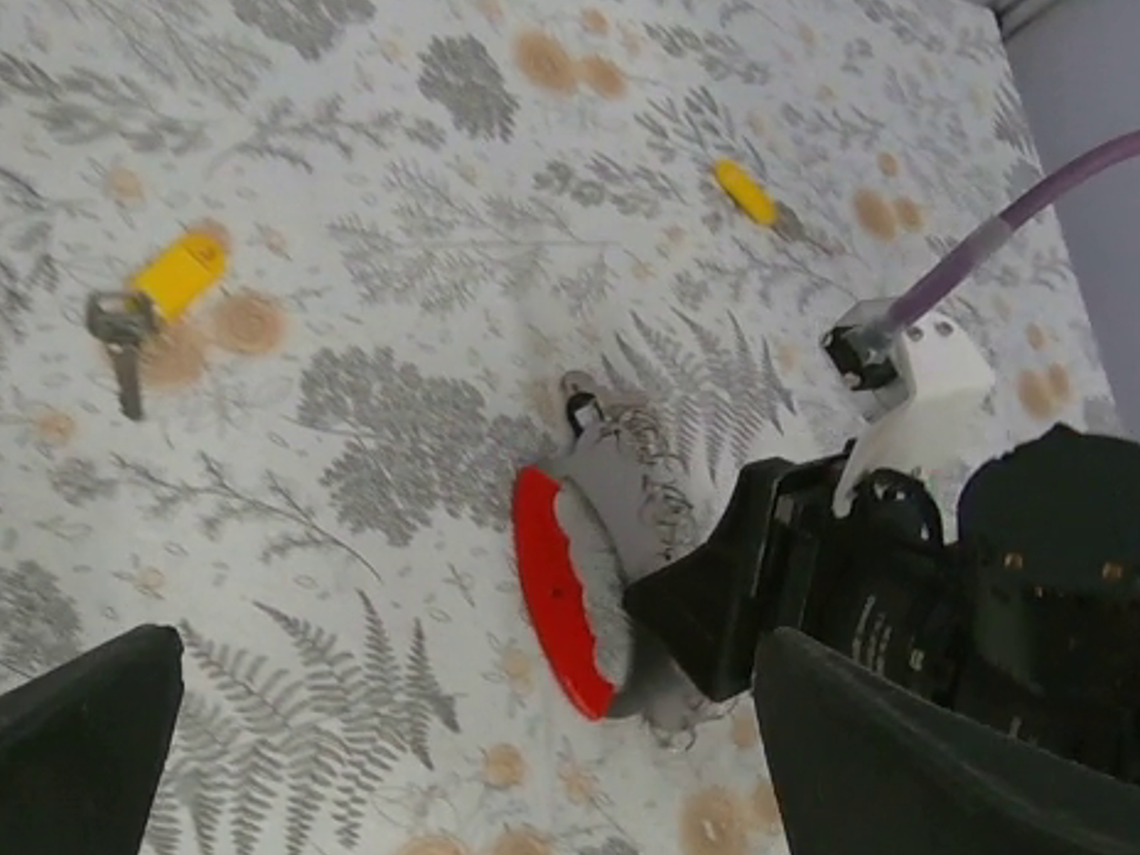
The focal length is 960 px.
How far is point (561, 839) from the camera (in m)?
0.40
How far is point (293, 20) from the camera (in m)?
0.45
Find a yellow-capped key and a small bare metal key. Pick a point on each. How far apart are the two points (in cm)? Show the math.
Yellow-capped key: at (187, 269), depth ≈ 38.4 cm
Small bare metal key: at (121, 318), depth ≈ 36.6 cm
Gap across the image ≈ 3.1 cm
Depth gap = 38.4 - 36.6 = 1.8 cm
Total distance = √(gap across the image² + depth gap²) = √(3.1² + 1.8²) = 3.6 cm
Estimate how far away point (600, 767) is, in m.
0.42
